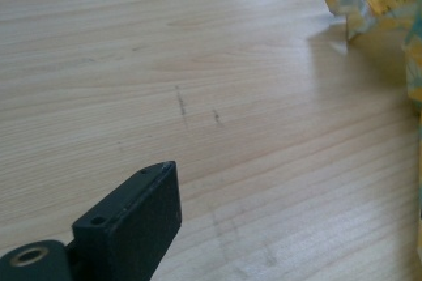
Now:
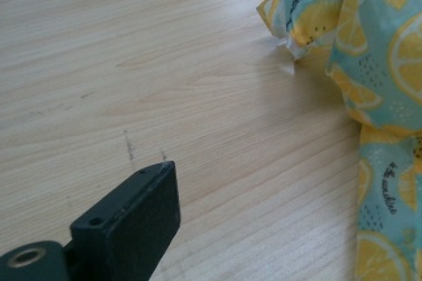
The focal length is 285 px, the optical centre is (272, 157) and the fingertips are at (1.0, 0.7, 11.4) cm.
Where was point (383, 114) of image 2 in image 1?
out of view
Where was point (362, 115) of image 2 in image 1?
out of view
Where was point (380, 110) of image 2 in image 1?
out of view
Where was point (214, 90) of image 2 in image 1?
[267, 59]
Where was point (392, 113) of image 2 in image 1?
out of view
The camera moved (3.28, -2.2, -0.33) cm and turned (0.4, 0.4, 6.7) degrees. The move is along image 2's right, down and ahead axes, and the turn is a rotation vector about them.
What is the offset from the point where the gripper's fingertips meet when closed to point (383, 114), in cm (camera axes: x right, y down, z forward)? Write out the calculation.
Same point in image 1: out of view, so can't triangulate
Estimated depth ≈ 17.2 cm
Right of the camera = (x − centre x) × depth / focal length = (383 − 272) × 17.2 / 285 = 6.7 cm
Down from the camera = (y − centre y) × depth / focal length = (114 − 157) × 17.2 / 285 = -2.6 cm
Offset = (right, down, depth) − fingertips = (6.7, -2.6, 17.2) − (1.0, 0.7, 11.4) = (5.7, -3.3, 5.8) cm
Is that point where the fingertips would close? no
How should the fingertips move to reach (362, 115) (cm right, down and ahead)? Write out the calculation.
Same point in image 1: out of view, so can't triangulate
Estimated depth ≈ 18.3 cm
Right of the camera = (x − centre x) × depth / focal length = (362 − 272) × 18.3 / 285 = 5.8 cm
Down from the camera = (y − centre y) × depth / focal length = (115 − 157) × 18.3 / 285 = -2.7 cm
Offset = (right, down, depth) − fingertips = (5.8, -2.7, 18.3) − (1.0, 0.7, 11.4) = (4.8, -3.4, 6.9) cm
Is that point where the fingertips would close? no
